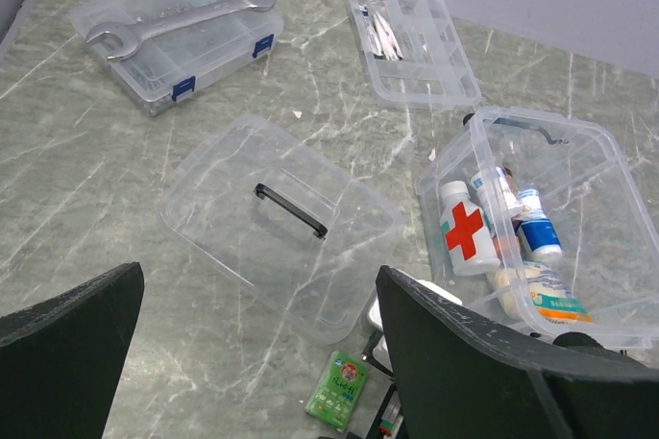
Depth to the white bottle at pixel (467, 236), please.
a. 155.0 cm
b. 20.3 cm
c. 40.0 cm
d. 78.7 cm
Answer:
c. 40.0 cm
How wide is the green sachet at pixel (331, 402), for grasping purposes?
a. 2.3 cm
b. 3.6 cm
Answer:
b. 3.6 cm
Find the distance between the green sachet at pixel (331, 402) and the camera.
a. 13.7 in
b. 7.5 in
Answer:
a. 13.7 in
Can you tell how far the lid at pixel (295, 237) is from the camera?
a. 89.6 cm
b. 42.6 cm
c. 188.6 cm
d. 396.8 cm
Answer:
b. 42.6 cm
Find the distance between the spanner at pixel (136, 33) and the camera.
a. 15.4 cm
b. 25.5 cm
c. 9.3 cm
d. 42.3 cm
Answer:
d. 42.3 cm
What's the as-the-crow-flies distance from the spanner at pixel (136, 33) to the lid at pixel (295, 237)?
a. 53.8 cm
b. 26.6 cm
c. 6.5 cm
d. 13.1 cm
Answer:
b. 26.6 cm
